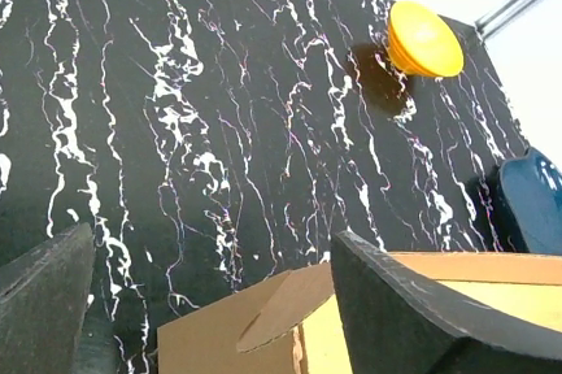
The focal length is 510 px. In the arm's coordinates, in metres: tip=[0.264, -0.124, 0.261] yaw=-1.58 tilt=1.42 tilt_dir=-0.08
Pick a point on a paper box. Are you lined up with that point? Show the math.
Paper box: at (290, 370)
Spot straight below the gripper: (54, 370)
Error right in the picture ≈ 0.077 m
Error up in the picture ≈ -0.019 m
Picture right, in the arm's axes = (cos(yaw), sin(yaw)) = (cos(-1.58), sin(-1.58)) = (-0.009, -1.000)
Picture up, in the arm's axes = (-sin(yaw), cos(yaw)) = (1.000, -0.009)
Move = error right · picture right + error up · picture up = 0.077 · (-0.009, -1.000) + (-0.019) · (1.000, -0.009) = (-0.020, -0.077) m
New position = tip + move = (0.264, -0.124) + (-0.020, -0.077) = (0.244, -0.201) m
Length of the move = √((-0.020)² + (-0.077)²) = 0.080 m
Lined up (within 0.02 m)? 0.080 ≥ 0.02, so no
